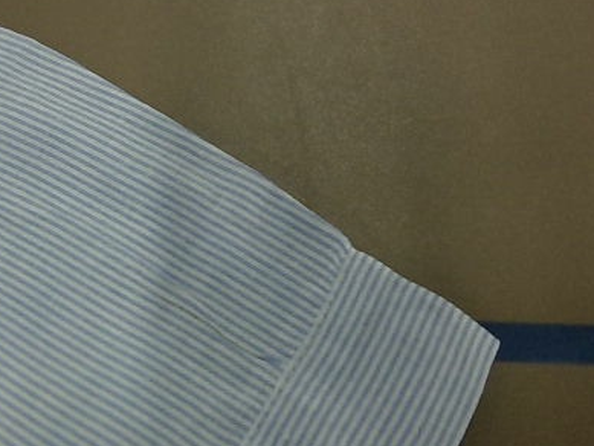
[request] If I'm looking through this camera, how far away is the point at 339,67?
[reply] About 21.6 centimeters from the camera.
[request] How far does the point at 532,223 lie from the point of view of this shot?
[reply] The depth is 19.8 centimeters.
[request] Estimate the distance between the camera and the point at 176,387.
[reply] It's about 18.2 centimeters away.
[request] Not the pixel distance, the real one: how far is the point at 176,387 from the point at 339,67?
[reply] That's roughly 10.5 centimeters.
